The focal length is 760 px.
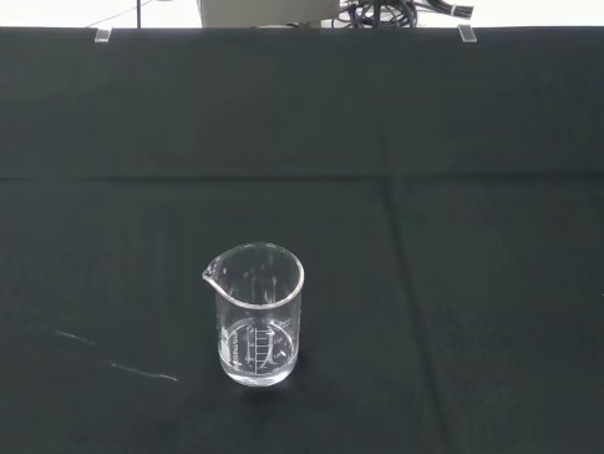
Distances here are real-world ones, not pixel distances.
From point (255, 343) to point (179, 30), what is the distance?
59.5cm

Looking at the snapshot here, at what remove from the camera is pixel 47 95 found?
90.5 centimetres

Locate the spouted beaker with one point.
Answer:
(259,317)

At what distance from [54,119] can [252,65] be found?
25.9cm

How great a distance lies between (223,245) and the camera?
724 millimetres

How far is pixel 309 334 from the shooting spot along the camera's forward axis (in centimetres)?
64.7

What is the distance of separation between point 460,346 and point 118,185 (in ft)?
1.248

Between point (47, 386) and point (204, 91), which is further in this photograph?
point (204, 91)

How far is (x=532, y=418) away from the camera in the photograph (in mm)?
595

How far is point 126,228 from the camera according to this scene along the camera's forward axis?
2.417 ft

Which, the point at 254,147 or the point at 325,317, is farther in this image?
the point at 254,147

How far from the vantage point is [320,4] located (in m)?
2.260

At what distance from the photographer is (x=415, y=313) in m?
0.669

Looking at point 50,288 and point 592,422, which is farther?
point 50,288

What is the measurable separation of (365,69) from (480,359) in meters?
0.468

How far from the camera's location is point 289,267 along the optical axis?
23.22 inches

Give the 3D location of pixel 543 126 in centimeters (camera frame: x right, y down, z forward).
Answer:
(28.1, -11.7, 89.5)

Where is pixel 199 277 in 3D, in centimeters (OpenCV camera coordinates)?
(-9.3, 4.6, 69.1)
